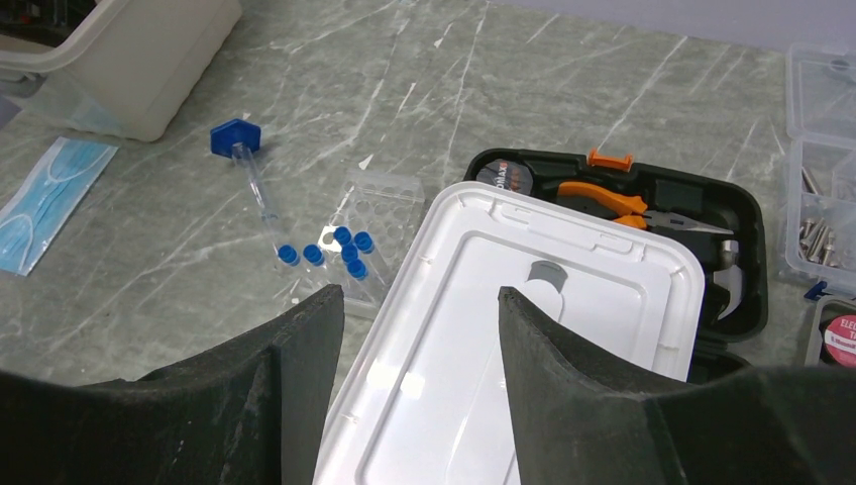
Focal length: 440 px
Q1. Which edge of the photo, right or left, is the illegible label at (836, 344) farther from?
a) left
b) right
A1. a)

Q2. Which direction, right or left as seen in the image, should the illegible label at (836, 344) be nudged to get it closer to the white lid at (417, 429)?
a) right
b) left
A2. b)

